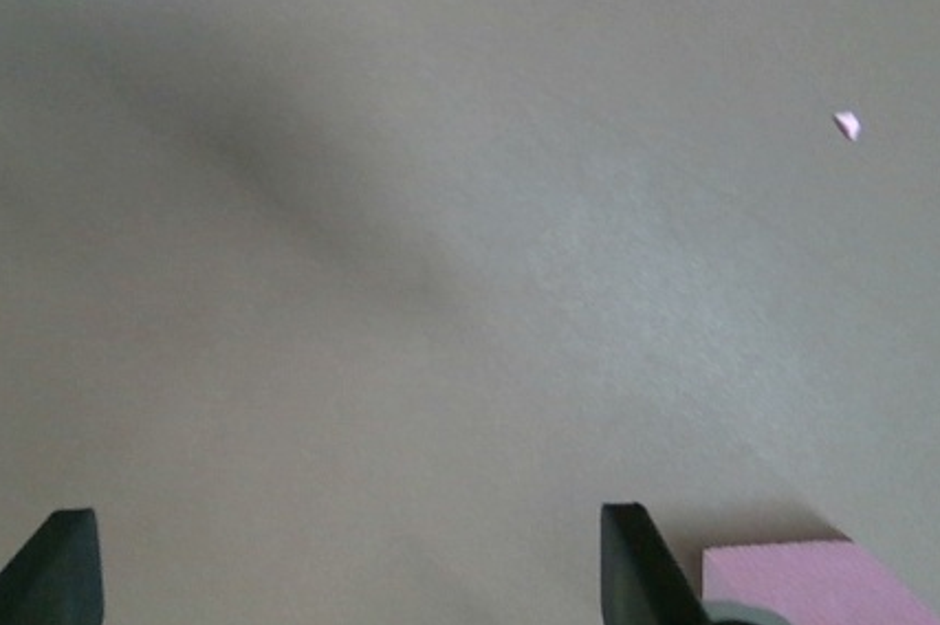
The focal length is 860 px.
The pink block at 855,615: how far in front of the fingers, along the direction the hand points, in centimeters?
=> 10.7 centimeters.
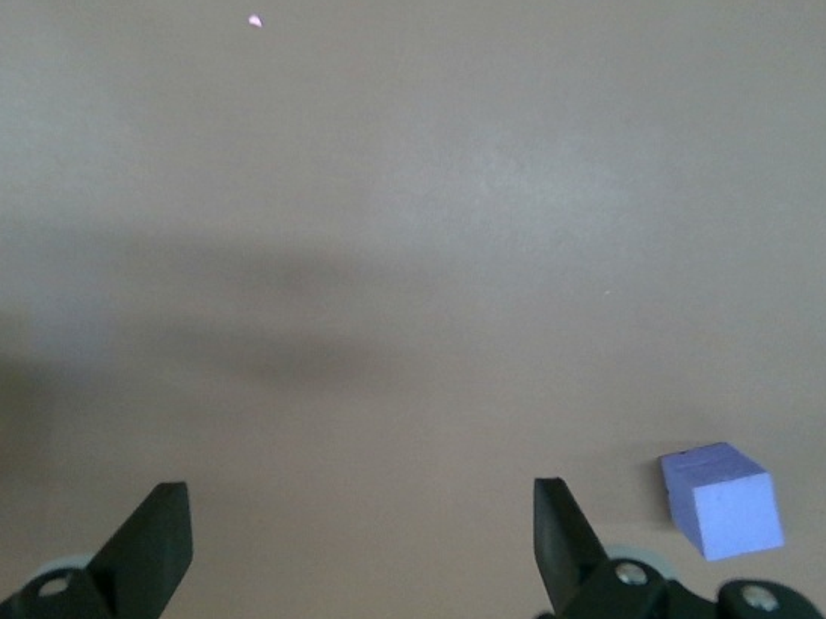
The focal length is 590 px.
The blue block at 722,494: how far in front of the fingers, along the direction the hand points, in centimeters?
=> 24.5 centimeters.
